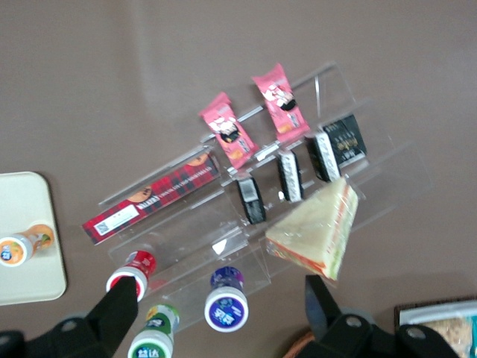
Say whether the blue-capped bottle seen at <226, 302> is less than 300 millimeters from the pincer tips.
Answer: yes
